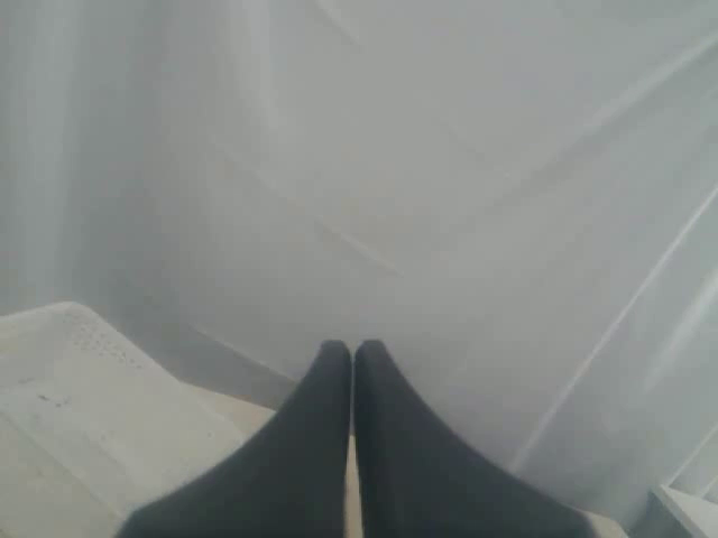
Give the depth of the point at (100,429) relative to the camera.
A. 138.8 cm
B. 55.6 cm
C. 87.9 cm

B.

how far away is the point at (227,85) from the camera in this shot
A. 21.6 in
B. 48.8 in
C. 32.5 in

C.

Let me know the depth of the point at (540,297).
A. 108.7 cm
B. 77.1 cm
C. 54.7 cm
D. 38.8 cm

A.

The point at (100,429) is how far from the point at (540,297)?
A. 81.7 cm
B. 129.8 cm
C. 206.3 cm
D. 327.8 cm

A.

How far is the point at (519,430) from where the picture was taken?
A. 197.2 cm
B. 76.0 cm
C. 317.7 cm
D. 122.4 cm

D.

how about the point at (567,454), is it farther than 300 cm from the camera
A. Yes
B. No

B.

